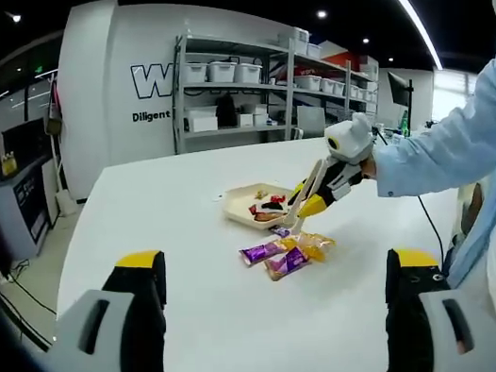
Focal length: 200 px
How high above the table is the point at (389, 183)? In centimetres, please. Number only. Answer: 15.6
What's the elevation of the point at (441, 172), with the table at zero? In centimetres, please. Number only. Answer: 19.6
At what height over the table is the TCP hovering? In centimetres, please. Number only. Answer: 19.7
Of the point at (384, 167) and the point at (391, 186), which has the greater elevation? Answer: point at (384, 167)
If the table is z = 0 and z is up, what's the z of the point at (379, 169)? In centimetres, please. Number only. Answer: 17.9
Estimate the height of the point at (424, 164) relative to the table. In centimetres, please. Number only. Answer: 20.3
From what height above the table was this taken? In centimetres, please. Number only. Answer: 28.3
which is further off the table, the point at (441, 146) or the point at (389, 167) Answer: point at (441, 146)
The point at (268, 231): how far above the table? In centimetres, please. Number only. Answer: 0.0
